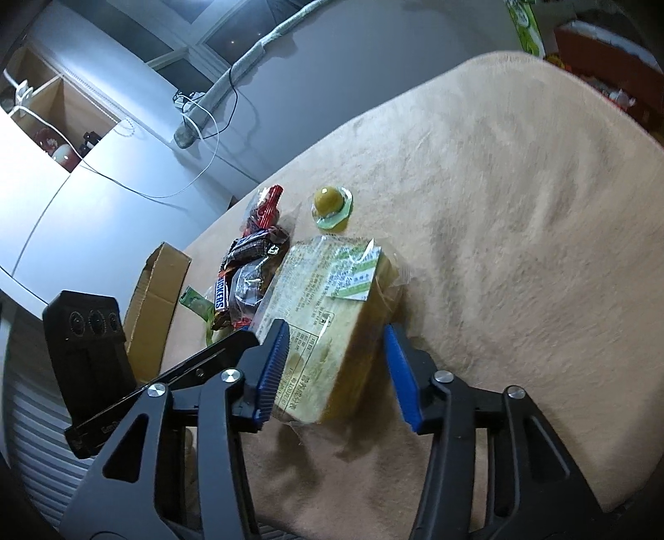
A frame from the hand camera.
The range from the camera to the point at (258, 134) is 26.9in.
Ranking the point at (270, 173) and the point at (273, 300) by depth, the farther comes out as the point at (270, 173).
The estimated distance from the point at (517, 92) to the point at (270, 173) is 30.6in.
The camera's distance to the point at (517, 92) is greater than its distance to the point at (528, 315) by 2.1in.
